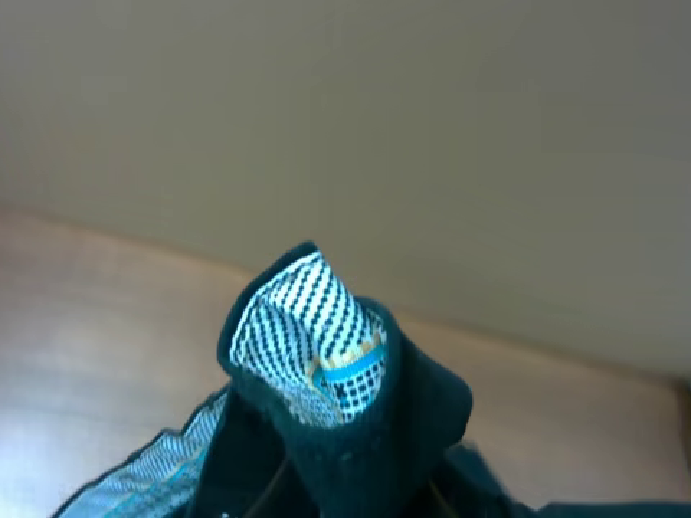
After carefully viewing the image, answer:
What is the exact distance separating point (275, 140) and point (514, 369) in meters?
0.47

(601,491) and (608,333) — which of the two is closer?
(601,491)

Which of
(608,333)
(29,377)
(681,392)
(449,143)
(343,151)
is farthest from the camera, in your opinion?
(681,392)

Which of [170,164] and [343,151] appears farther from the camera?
[170,164]

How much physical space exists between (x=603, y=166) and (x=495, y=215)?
0.12 meters

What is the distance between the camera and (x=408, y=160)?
18.77 inches

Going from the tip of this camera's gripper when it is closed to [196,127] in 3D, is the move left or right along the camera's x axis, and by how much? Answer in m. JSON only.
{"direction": "left", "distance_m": 0.158}

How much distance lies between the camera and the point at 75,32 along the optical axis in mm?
437

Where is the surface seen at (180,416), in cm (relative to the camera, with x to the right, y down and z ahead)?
(-18.6, 17.8, 53.1)

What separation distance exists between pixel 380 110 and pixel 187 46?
7.26 inches

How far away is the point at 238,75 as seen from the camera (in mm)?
438

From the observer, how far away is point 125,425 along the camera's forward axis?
1.684 feet

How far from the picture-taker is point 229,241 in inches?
24.77

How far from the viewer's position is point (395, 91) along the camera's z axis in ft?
1.38

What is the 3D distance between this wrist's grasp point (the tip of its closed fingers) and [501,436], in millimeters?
577

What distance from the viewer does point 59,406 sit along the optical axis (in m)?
0.51

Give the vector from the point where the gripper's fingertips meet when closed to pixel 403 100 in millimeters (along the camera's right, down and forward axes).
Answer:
(52, -179, 330)

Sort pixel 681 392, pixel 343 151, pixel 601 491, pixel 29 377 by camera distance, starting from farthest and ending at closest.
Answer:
1. pixel 681 392
2. pixel 601 491
3. pixel 29 377
4. pixel 343 151

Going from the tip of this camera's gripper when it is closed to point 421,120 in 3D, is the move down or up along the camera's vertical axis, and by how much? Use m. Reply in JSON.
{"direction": "up", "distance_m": 0.165}

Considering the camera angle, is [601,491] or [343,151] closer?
[343,151]

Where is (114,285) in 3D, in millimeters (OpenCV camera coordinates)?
(-305, 35, 625)

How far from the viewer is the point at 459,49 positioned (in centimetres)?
38.2

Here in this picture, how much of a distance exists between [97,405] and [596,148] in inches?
22.89

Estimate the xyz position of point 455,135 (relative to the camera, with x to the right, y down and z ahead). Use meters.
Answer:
(0.106, -0.118, 0.444)

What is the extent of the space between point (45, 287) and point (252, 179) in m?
0.31

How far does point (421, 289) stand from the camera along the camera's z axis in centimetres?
64.0

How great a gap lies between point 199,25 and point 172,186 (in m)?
0.21
